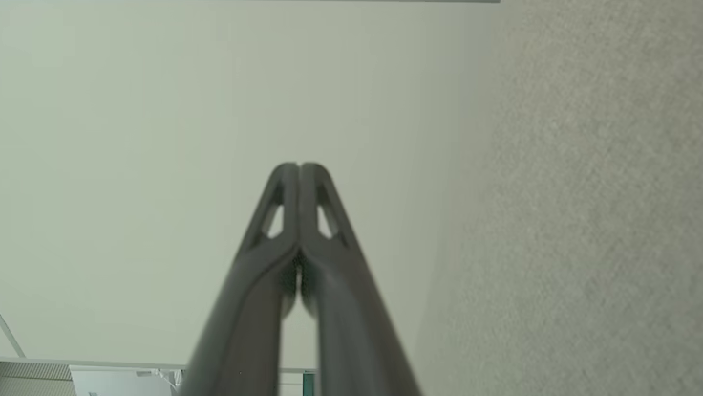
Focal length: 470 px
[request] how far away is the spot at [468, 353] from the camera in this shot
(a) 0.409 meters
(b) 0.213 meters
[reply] a
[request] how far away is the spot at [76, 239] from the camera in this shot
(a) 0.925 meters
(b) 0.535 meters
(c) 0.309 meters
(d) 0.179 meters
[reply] a
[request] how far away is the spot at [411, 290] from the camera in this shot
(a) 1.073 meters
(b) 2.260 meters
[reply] a
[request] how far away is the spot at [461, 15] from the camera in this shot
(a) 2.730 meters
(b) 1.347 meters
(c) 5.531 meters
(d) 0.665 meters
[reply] d
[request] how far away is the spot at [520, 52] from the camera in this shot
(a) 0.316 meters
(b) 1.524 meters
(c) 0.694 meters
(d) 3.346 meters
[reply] a
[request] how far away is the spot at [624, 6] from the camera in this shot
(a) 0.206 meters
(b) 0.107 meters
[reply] a
